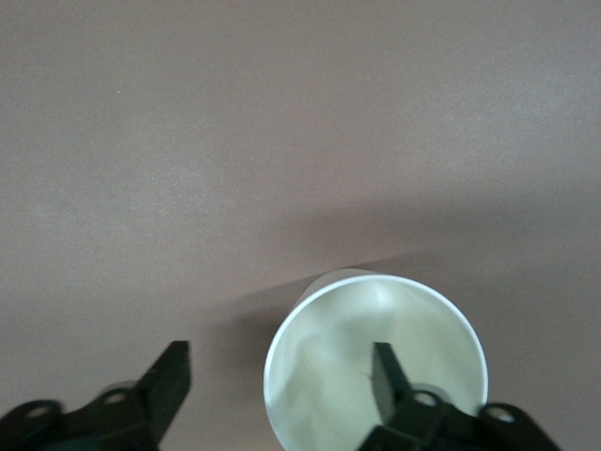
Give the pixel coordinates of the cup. (330, 376)
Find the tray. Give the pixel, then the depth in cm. I can't find the tray in this picture.
